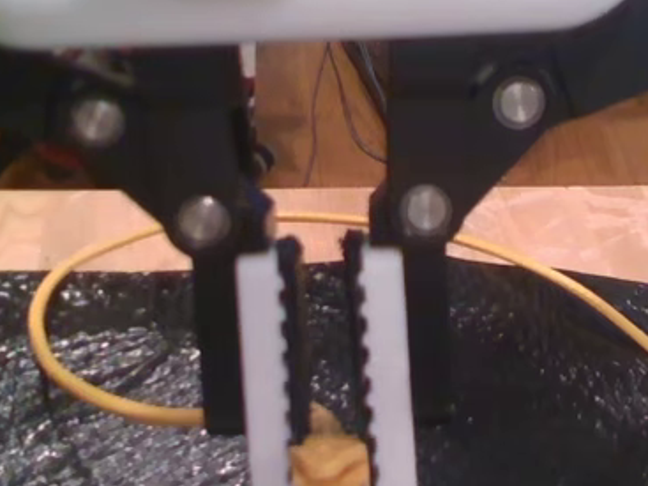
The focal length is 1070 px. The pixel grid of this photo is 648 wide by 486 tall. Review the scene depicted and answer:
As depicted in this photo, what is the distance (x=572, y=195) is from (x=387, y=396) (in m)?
0.600

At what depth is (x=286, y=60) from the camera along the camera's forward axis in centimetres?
215.3

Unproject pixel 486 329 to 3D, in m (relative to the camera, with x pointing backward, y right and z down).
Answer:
(-0.529, 0.081, 0.043)

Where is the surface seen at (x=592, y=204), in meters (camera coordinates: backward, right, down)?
(-0.722, 0.182, -0.027)

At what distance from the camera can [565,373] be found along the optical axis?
0.513 meters

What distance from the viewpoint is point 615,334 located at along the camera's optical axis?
0.535 meters

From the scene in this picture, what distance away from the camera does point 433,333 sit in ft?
0.497

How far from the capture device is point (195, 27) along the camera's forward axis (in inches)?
4.56

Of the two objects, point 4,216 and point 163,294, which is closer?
point 163,294

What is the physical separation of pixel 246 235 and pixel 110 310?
1.267 feet

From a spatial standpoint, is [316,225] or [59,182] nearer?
[316,225]

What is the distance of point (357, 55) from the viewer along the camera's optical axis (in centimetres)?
212.8

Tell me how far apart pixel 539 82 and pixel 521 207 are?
58.1 cm

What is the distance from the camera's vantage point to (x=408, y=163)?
14.6 cm

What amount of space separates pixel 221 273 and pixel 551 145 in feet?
6.460

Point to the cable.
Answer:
(632, 331)

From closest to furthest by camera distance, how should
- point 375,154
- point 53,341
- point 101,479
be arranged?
point 101,479, point 53,341, point 375,154

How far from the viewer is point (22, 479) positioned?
1.505 feet
